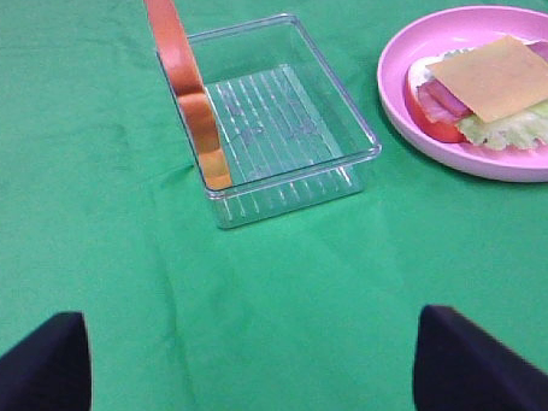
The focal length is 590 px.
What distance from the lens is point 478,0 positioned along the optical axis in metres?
0.635

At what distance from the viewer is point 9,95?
0.552 metres

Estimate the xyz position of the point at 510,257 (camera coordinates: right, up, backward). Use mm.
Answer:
(165, -36, -428)

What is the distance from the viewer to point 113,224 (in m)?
0.451

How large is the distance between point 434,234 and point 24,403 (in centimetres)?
38.5

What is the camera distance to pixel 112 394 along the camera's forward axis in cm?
36.7

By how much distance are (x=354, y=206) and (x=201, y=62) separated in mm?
208

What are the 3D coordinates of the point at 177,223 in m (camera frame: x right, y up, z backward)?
(-0.074, -0.014, -0.451)

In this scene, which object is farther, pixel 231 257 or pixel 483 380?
pixel 231 257

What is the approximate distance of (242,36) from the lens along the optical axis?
1.785 ft

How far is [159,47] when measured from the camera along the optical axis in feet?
1.252

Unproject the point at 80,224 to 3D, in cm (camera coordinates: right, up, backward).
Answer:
(-14.9, -1.5, -45.2)

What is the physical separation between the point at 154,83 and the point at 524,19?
1.146ft

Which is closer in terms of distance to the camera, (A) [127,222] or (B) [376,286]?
(B) [376,286]

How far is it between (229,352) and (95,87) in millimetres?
304

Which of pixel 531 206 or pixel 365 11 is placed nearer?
pixel 531 206

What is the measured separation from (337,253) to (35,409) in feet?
1.146

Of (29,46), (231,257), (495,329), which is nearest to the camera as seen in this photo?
(495,329)

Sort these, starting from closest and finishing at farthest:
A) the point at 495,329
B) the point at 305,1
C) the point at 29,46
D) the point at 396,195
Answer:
the point at 495,329, the point at 396,195, the point at 29,46, the point at 305,1

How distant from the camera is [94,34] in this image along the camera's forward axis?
61.3 centimetres

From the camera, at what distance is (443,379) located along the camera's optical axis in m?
0.107

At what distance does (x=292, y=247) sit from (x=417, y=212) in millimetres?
100

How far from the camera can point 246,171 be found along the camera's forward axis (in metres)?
0.483
